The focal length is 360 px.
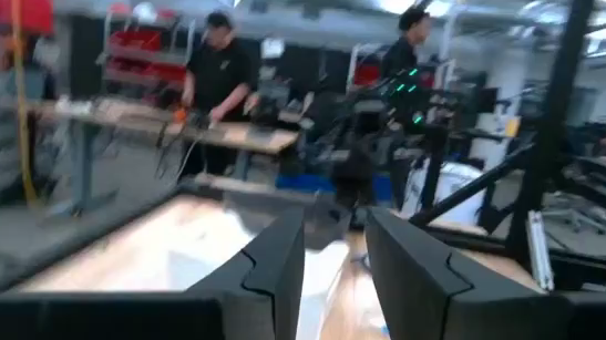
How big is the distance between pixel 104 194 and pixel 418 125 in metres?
2.513

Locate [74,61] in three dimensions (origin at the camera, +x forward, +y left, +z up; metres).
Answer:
(3.818, 2.461, 1.171)

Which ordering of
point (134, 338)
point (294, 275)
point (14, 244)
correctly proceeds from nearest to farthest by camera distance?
point (134, 338) < point (294, 275) < point (14, 244)

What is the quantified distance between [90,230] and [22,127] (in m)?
2.511

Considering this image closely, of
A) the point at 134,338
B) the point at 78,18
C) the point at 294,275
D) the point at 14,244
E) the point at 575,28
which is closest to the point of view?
the point at 134,338

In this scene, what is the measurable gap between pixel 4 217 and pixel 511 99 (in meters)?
4.649

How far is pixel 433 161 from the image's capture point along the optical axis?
1.907 meters

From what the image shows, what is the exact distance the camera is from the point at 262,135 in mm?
2273

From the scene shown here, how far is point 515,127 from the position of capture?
11.504ft

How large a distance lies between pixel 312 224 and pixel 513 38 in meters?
4.150

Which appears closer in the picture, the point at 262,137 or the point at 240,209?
the point at 240,209

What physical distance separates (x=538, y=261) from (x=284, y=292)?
29.39 inches

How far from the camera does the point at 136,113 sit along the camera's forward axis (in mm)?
2318

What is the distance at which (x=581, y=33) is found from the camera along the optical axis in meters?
0.632

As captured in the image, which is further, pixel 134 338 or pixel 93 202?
pixel 93 202

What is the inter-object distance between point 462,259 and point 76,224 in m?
2.846

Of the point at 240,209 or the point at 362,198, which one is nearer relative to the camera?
the point at 240,209

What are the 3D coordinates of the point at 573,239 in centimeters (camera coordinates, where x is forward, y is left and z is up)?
(354.2, -269.3, -69.5)

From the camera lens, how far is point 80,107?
7.473ft

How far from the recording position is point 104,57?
3836 mm

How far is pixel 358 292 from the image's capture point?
0.512 metres

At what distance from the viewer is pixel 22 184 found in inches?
100.24

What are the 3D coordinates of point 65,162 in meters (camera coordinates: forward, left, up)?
(3.183, 2.117, 0.070)
